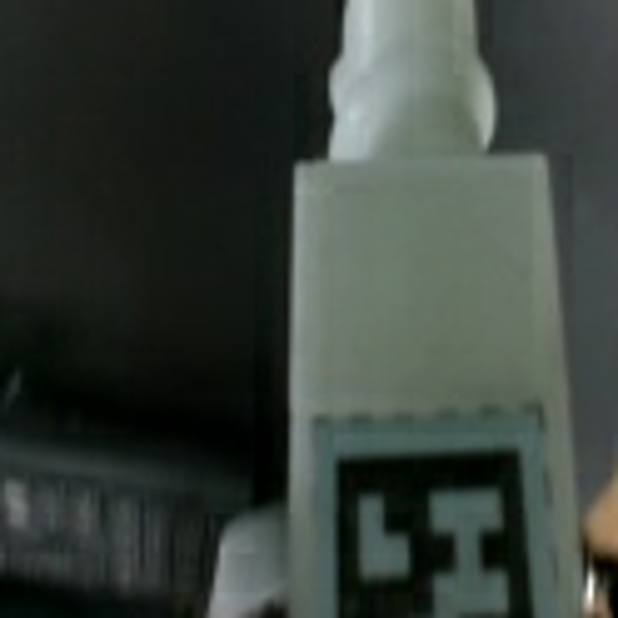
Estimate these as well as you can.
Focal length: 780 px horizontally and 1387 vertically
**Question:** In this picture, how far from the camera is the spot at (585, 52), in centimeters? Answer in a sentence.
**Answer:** The spot at (585, 52) appears at a camera distance of 28.6 cm.

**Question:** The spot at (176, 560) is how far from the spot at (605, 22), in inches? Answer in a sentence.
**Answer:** The distance from the spot at (605, 22) to the spot at (176, 560) is 12.8 in.

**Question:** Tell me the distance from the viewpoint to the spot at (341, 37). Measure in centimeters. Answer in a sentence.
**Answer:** Along the camera's viewing axis, the spot at (341, 37) is 29.3 cm out.

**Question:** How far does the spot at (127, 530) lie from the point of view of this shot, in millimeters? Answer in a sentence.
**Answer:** Looking through the camera, the spot at (127, 530) is about 480 mm away.

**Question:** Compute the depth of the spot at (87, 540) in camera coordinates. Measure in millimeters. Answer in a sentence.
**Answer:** The spot at (87, 540) lies at roughly 489 mm from the camera.

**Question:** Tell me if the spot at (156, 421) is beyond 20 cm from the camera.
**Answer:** Yes

